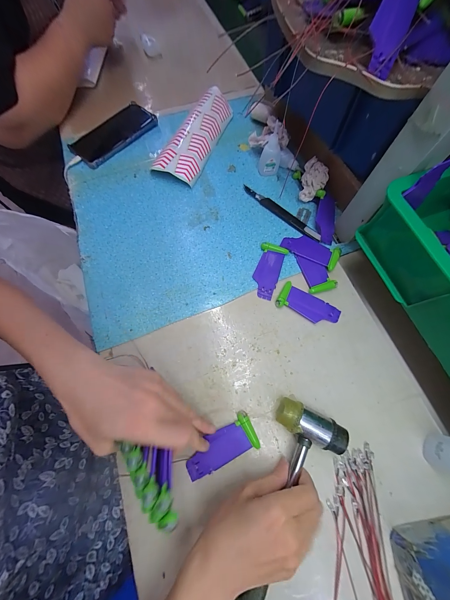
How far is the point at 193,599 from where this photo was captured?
187mm

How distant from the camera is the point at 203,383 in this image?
0.305 metres

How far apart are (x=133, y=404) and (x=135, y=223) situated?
0.295 metres

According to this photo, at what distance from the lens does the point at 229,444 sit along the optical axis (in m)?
0.275

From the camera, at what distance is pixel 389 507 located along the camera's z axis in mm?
258

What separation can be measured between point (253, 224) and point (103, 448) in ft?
1.175

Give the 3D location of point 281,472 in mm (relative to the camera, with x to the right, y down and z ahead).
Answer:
(64, 193, 255)

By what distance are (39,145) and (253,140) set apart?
0.458m

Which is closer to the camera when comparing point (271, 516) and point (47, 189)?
point (271, 516)

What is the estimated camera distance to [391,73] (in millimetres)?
233

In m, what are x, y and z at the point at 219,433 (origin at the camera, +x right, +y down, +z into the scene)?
(-0.006, 0.163, 0.278)

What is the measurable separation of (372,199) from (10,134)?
0.592 meters

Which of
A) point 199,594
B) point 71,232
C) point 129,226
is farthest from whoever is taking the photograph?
point 71,232

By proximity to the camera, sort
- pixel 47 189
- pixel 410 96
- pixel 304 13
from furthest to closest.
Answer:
pixel 47 189 > pixel 304 13 > pixel 410 96

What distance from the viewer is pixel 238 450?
27.4 centimetres

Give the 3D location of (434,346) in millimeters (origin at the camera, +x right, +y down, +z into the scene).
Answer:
(234, 51, 255)

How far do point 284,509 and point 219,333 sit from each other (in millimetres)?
196

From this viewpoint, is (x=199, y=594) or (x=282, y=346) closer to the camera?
(x=199, y=594)

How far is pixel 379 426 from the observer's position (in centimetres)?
28.8

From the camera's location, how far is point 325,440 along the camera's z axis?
0.253 meters

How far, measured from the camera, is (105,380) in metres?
0.224

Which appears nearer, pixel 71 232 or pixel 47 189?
pixel 71 232

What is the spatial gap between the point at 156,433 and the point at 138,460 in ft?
0.080
